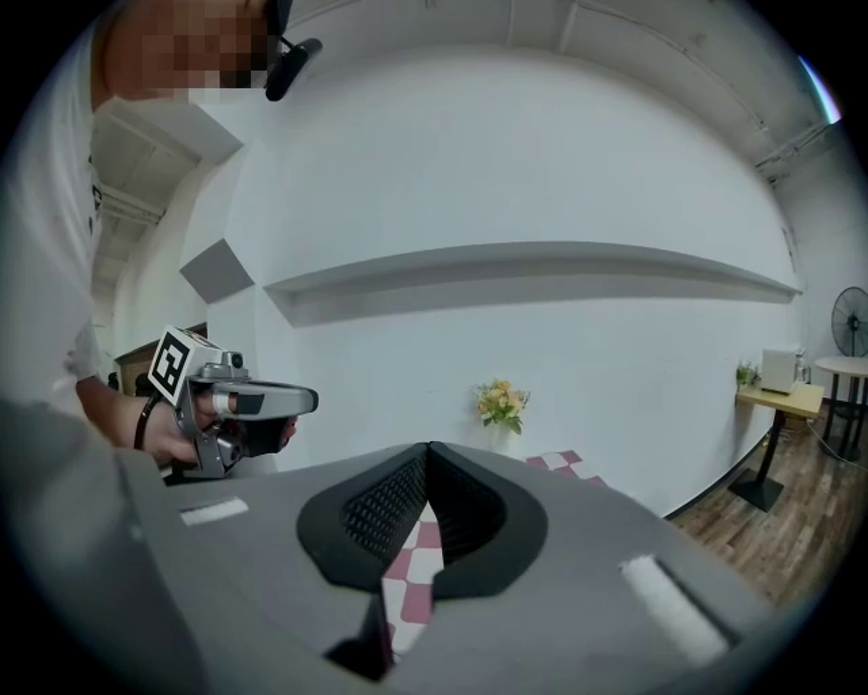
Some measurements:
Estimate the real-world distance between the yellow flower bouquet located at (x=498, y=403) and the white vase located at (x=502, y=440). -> That's roughly 0.152 meters.
